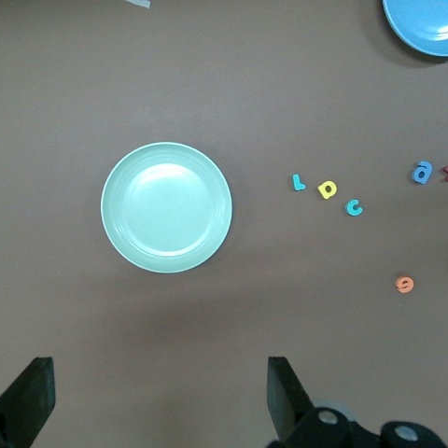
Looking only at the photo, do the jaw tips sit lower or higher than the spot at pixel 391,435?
higher
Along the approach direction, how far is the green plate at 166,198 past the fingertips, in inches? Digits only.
15.9
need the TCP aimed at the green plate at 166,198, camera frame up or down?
up
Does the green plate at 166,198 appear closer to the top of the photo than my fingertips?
yes
